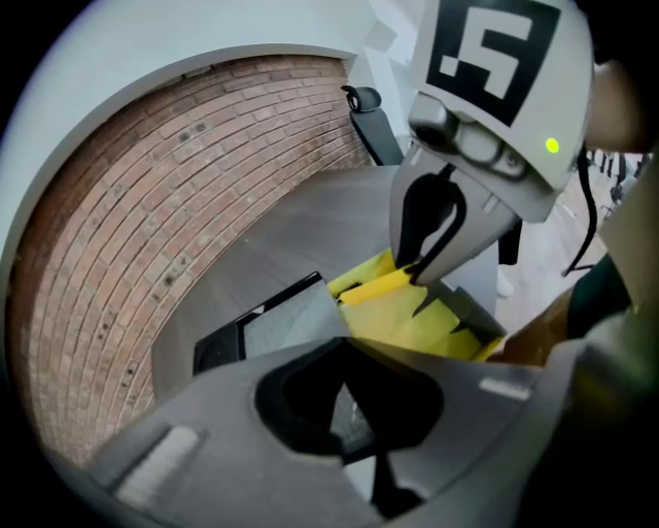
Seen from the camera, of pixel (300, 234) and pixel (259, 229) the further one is pixel (259, 229).
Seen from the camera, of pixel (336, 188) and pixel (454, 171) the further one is pixel (336, 188).
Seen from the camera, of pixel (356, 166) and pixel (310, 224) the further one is pixel (356, 166).
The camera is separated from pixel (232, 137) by 448 mm.
